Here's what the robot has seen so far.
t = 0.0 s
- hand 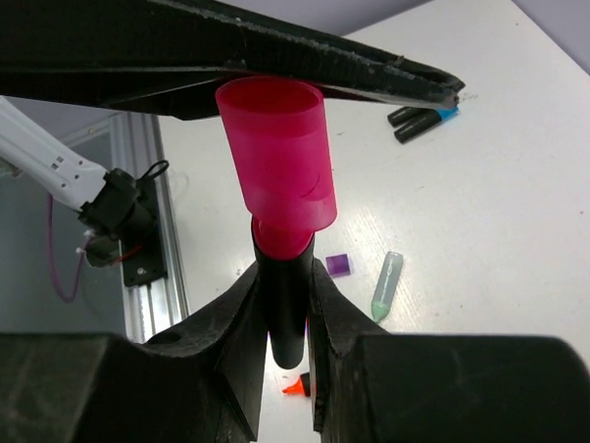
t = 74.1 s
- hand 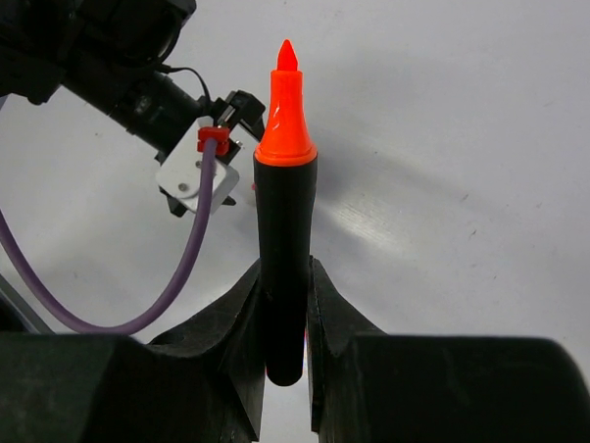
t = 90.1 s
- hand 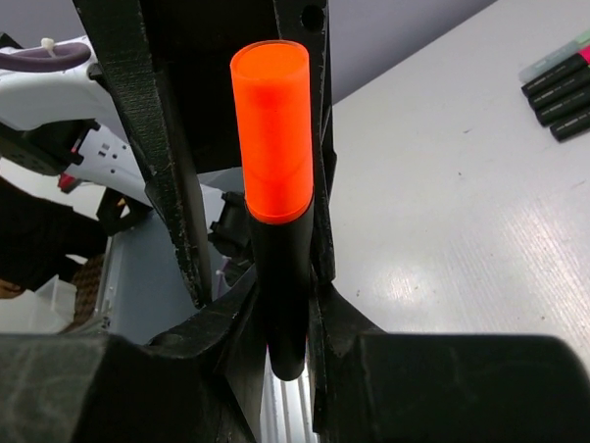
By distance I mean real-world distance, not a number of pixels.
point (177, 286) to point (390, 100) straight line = 54.8 centimetres.
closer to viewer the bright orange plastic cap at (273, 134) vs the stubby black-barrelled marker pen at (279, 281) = The bright orange plastic cap.
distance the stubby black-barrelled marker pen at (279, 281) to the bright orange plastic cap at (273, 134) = 4.3 centimetres.
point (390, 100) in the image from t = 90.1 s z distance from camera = 67.0 centimetres.
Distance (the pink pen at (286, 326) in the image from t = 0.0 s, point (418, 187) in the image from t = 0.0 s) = 48.6 centimetres.
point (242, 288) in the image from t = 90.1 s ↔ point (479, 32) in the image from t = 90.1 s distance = 68.3 centimetres.
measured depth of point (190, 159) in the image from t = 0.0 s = 70.1 centimetres.
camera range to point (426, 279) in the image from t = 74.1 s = 36.5 centimetres.
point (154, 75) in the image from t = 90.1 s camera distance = 11.7 centimetres.
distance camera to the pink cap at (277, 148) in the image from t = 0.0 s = 8.4 centimetres.
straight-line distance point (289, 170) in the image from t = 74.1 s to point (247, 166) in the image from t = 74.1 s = 39.0 centimetres.
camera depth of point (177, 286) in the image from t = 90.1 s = 79.1 centimetres.
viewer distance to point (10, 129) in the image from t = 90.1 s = 38.4 centimetres.
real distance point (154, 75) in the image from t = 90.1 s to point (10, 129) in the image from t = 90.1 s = 36.3 centimetres.
